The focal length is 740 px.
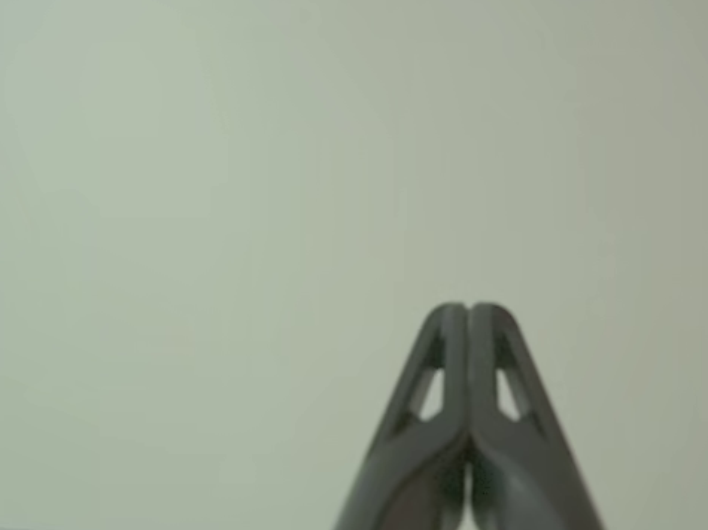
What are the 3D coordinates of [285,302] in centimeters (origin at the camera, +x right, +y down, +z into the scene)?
(-7.4, 4.2, 82.9)

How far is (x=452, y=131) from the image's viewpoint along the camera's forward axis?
2.304ft

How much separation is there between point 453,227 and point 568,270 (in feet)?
0.427

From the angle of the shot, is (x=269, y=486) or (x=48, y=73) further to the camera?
(x=269, y=486)

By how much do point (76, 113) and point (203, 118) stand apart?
125 millimetres

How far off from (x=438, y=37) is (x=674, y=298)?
36.5 centimetres

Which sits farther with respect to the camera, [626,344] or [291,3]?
[626,344]

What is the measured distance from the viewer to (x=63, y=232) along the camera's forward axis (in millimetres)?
836

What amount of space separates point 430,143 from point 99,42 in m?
0.320

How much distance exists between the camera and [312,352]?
33.66 inches

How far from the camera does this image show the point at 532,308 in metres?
0.771

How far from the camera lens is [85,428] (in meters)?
0.971

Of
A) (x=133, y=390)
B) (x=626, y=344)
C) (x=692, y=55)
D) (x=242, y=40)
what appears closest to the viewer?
(x=692, y=55)

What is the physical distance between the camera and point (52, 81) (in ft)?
2.470

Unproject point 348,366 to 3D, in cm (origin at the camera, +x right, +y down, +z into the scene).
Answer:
(-0.6, 11.8, 85.7)

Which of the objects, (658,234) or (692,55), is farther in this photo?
(658,234)

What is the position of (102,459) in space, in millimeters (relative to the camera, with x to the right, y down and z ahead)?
(-321, 251, 993)

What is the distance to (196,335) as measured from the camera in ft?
2.861

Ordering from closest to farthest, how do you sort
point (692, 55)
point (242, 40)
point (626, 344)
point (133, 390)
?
point (692, 55) < point (242, 40) < point (626, 344) < point (133, 390)

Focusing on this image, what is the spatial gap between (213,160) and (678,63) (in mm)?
458

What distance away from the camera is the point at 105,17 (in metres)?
0.714

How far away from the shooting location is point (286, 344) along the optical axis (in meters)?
0.857

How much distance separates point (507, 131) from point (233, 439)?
52.1 centimetres
